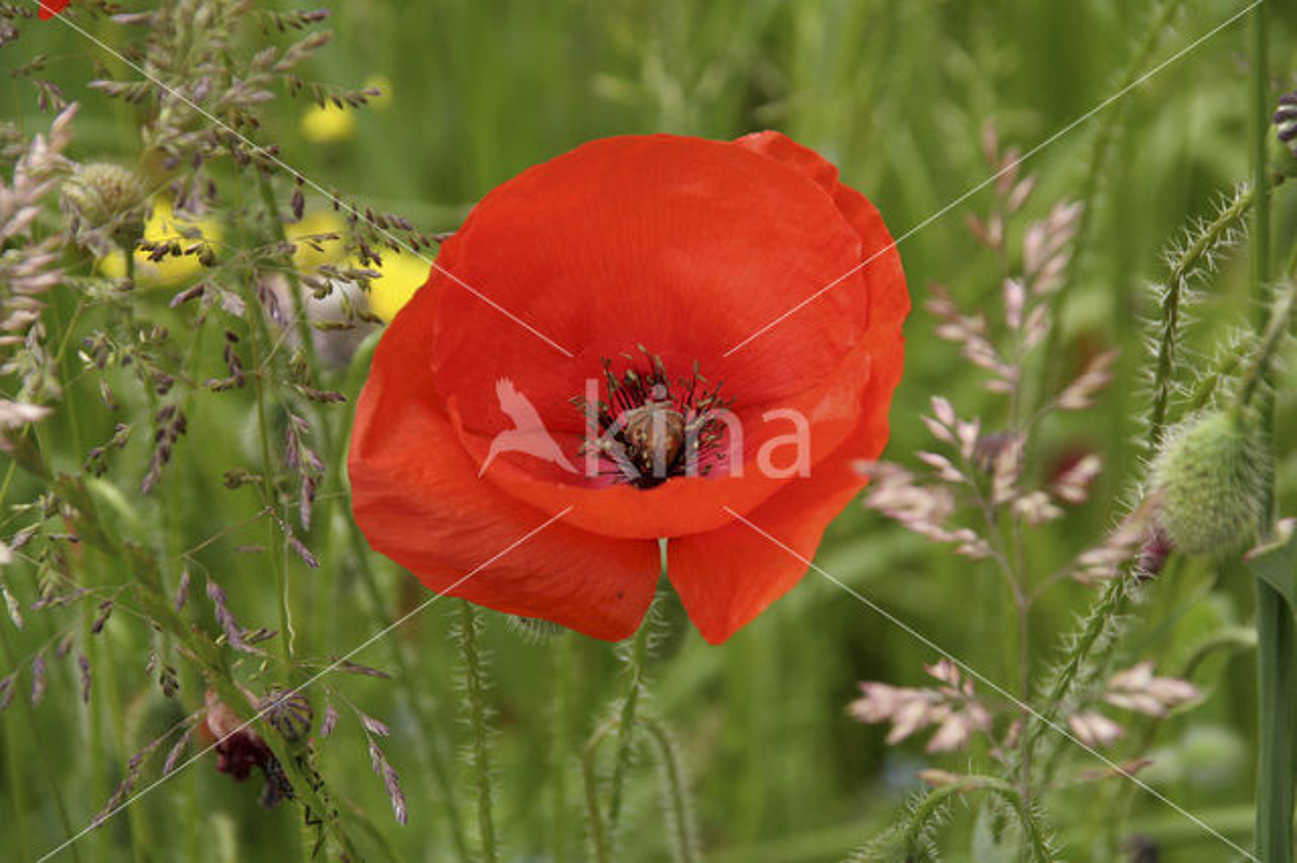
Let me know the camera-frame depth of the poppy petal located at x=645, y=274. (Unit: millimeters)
299 mm.
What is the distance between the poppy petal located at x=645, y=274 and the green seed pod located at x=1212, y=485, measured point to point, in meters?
0.093 m.
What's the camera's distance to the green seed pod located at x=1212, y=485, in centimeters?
24.0 cm.
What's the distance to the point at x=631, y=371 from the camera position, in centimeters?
31.4 cm.
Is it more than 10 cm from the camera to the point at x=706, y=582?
Yes.
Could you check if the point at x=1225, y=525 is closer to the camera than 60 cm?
Yes.
